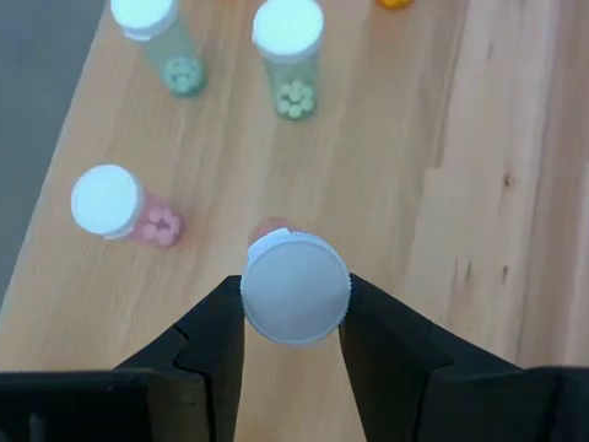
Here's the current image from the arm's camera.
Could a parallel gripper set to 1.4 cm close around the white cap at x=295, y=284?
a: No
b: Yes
a
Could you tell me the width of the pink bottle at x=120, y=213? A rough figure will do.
2 cm
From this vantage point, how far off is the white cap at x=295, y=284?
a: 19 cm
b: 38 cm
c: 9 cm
c
